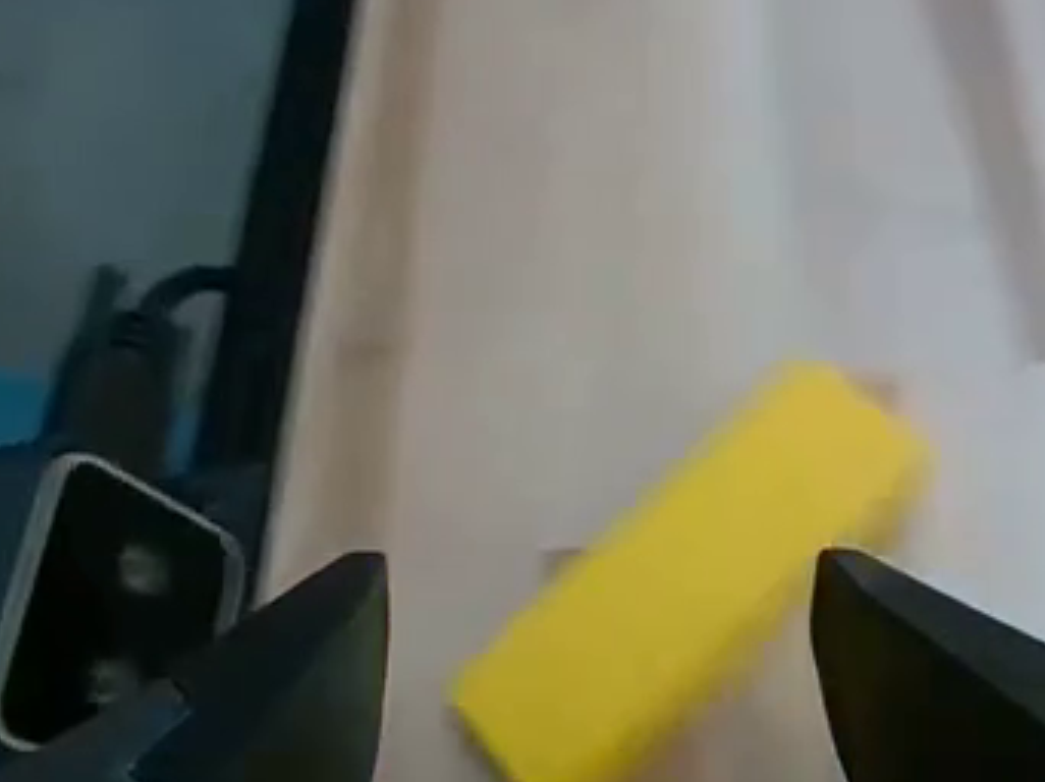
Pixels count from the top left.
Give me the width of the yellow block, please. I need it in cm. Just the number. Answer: 3
